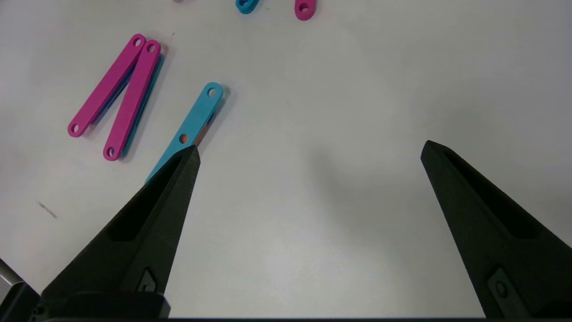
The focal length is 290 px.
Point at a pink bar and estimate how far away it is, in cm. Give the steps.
Location: (116, 74)
Endpoints: (71, 136), (143, 36)
Apparent size = sqrt((143 - 71)^2 + (136 - 36)^2) = 123 px
Physical size ≈ 12.9 cm
Depth = focal length * physical size / apparent size = 290 * 12.9 / 123 = 30.4 cm
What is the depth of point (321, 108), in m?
0.249
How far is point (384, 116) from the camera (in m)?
0.234
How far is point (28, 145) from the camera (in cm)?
33.3
